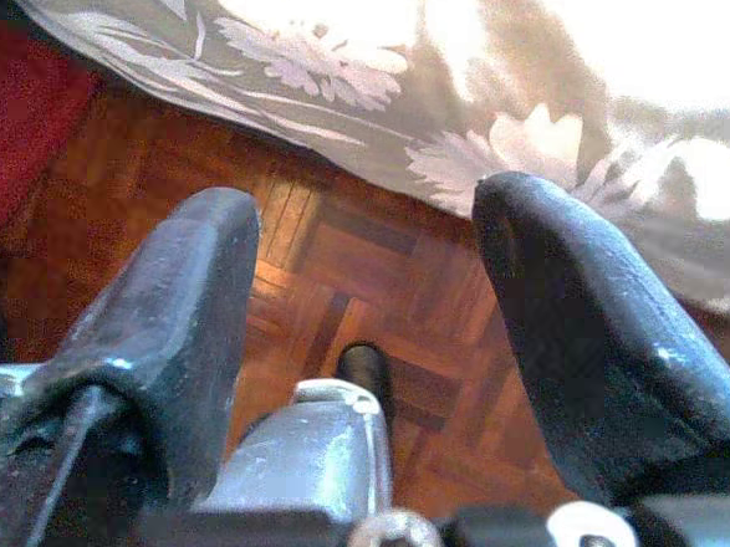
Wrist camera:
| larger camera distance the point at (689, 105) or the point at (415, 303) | point at (415, 303) |
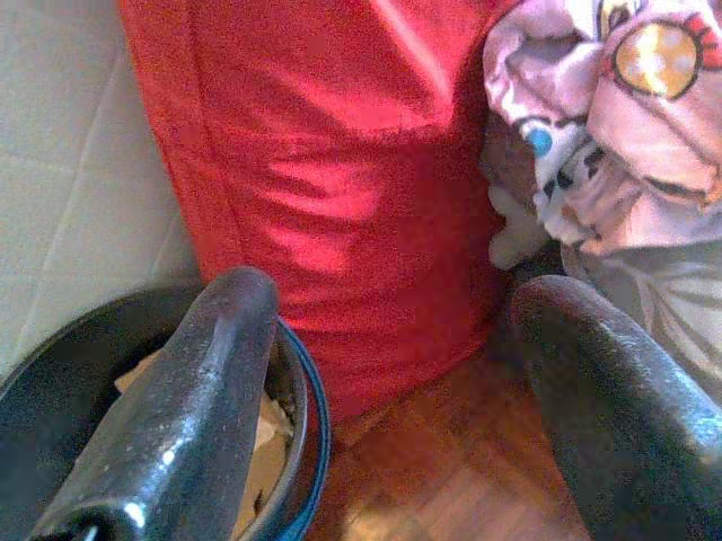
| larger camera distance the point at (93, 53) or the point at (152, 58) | point at (93, 53) |
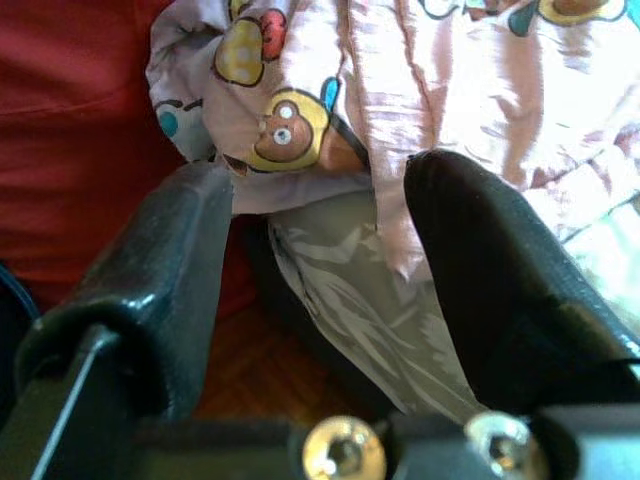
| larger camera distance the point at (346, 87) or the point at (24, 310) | point at (24, 310) |
